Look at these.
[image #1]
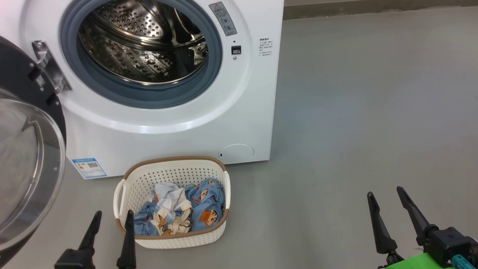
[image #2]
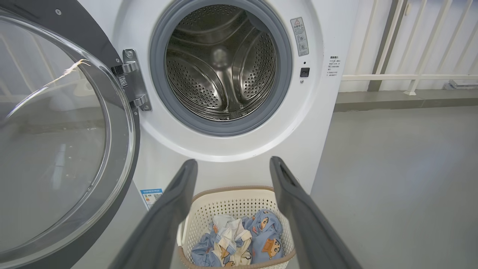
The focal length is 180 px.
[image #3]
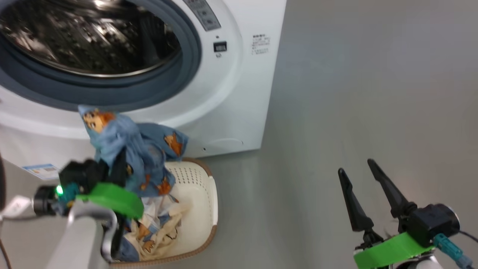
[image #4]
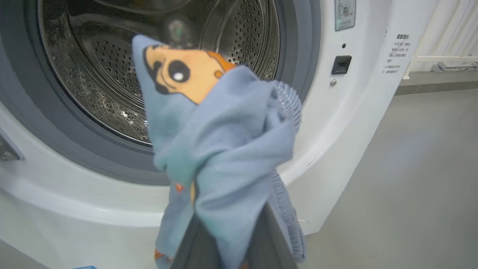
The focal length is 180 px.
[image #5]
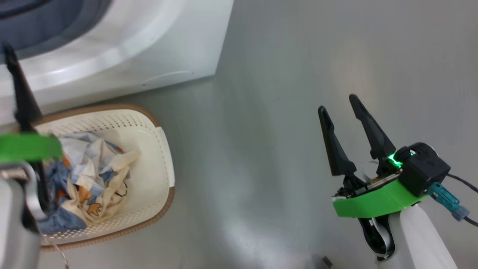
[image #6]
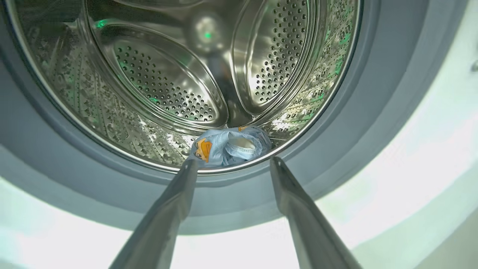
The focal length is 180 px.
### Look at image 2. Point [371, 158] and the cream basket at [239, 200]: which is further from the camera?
Of point [371, 158] and the cream basket at [239, 200], the more distant from the viewpoint is point [371, 158].

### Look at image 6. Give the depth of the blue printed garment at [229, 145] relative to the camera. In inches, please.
Relative to the camera, the blue printed garment at [229, 145] sits at a depth of 10.4 inches.

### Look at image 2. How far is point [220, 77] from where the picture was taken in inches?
The picture puts point [220, 77] at a depth of 27.1 inches.

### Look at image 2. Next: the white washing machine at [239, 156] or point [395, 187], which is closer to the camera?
Between the white washing machine at [239, 156] and point [395, 187], the one more in the foreground is the white washing machine at [239, 156].

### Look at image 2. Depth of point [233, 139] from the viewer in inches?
Point [233, 139] sits 20.3 inches from the camera.

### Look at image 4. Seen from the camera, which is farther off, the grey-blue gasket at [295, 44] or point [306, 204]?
Of the grey-blue gasket at [295, 44] and point [306, 204], the more remote from the camera is point [306, 204].

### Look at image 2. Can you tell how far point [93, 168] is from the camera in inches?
The depth of point [93, 168] is 11.5 inches.

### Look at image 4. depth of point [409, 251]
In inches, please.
From where the picture was taken, point [409, 251] is about 17.6 inches away.

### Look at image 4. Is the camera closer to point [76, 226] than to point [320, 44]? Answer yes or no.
No.

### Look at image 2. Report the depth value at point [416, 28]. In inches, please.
The range from the camera to point [416, 28] is 47.4 inches.

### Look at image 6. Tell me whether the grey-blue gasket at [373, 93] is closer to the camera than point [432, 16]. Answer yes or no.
No.

